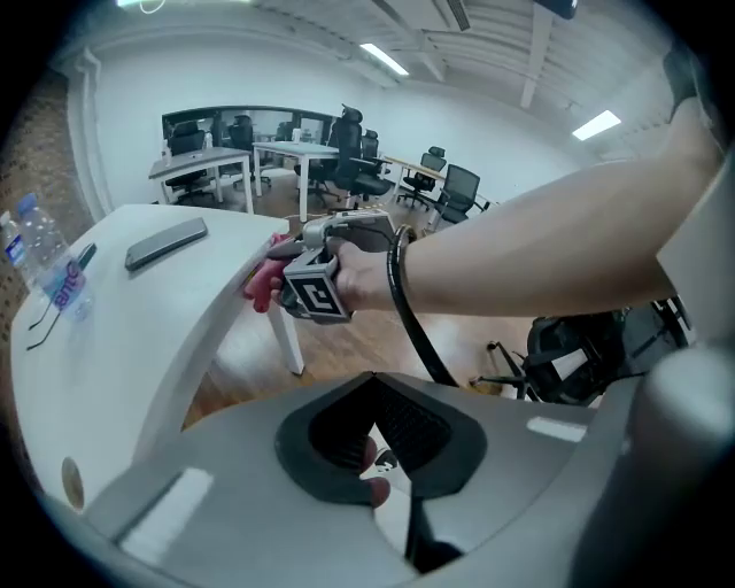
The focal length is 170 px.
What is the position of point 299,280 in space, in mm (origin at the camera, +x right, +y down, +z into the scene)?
(-64, -7, 148)

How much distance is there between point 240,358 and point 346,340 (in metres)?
0.60

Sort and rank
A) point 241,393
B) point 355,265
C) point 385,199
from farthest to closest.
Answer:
point 385,199
point 241,393
point 355,265

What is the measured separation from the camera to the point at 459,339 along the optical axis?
121.2cm

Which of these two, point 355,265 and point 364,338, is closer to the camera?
point 355,265

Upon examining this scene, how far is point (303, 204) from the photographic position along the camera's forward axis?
5.752ft

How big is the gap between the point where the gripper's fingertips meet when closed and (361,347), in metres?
0.94

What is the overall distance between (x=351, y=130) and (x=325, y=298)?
7.140ft

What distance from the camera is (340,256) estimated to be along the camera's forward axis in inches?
7.08

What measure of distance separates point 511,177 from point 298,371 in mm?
4387

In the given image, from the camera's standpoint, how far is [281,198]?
219.8 centimetres

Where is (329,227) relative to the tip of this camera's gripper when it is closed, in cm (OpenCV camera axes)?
(-5.4, -12.0, 7.3)

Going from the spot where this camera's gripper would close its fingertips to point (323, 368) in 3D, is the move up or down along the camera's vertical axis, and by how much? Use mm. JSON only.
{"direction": "down", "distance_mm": 367}

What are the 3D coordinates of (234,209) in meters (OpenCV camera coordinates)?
(-1.686, -0.986, 1.732)

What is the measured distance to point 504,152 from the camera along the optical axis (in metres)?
2.32

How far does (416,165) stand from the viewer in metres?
2.42

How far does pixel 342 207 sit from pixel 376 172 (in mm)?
691

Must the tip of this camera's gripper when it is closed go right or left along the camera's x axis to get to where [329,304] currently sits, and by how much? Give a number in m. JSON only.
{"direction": "left", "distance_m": 0.046}

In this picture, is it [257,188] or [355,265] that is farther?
[257,188]

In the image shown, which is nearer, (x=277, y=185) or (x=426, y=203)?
(x=277, y=185)

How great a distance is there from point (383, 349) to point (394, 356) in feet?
0.27

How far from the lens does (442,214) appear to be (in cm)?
187.6

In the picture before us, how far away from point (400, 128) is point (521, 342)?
14.848ft

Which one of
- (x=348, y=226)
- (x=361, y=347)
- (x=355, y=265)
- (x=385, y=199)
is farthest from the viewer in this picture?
(x=385, y=199)

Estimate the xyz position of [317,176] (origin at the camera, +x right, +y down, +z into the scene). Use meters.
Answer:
(-0.729, -1.544, 2.093)

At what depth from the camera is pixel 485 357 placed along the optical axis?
1138 millimetres

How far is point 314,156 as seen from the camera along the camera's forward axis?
142.4cm
